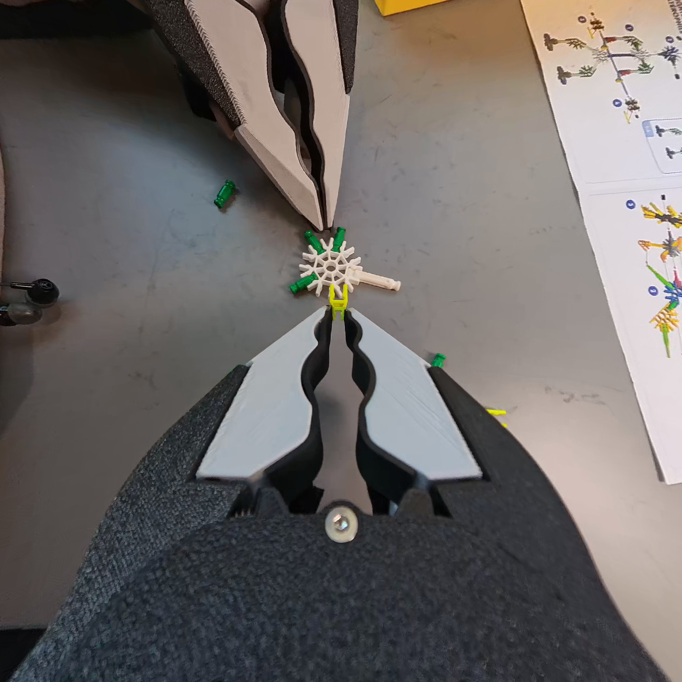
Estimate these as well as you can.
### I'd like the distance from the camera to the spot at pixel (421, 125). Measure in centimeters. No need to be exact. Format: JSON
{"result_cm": 20}

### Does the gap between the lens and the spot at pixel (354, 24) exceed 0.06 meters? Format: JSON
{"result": true}

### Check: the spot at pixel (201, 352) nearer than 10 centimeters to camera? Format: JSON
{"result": false}

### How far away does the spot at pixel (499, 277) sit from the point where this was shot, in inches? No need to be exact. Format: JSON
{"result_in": 7}

